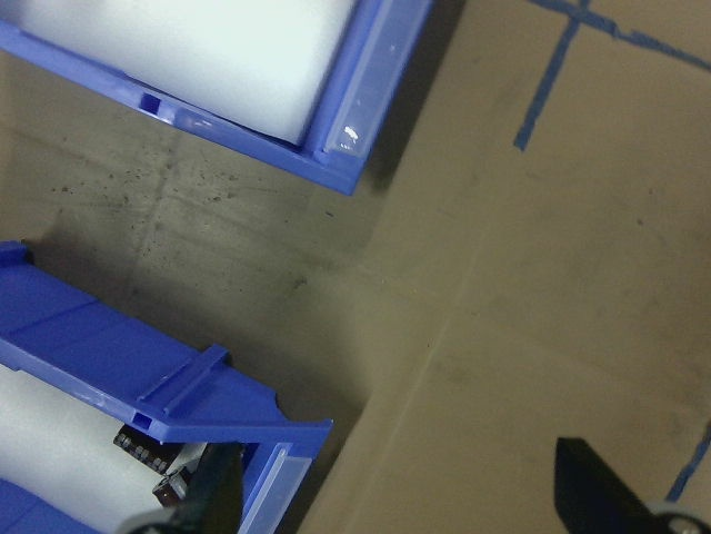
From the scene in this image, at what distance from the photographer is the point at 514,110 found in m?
0.385

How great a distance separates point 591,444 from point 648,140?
0.792ft

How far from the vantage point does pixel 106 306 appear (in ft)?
1.358

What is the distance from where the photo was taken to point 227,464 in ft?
0.431

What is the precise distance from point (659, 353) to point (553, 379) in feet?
0.273

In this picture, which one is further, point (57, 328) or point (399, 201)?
point (399, 201)

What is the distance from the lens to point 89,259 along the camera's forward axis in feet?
1.403

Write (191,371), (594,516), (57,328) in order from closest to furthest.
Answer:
(594,516) → (57,328) → (191,371)

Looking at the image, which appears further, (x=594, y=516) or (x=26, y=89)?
(x=26, y=89)

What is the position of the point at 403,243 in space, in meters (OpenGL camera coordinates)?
(0.034, 0.018, -0.405)

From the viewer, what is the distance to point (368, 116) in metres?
0.317

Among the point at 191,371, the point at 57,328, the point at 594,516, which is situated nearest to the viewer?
the point at 594,516

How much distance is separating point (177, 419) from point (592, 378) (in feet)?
1.022

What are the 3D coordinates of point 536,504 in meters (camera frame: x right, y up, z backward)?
(0.146, -0.198, -0.426)

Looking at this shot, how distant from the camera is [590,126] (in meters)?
0.382

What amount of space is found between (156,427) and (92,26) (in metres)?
0.302

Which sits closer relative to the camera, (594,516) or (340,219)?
(594,516)

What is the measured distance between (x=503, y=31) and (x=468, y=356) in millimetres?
248

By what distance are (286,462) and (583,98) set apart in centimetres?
34.0

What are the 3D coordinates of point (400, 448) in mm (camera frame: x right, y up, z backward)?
(34, -152, -429)

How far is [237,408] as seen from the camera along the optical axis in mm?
383

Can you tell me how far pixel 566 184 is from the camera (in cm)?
39.0

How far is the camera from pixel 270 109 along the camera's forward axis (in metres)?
0.388
